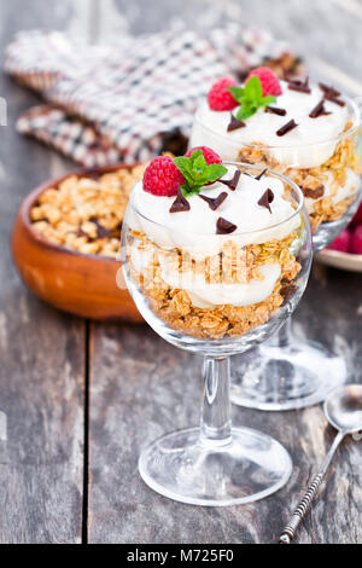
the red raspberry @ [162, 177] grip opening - 1.6 cm
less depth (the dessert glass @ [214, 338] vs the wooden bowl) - The dessert glass
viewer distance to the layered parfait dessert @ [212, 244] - 50.8 cm
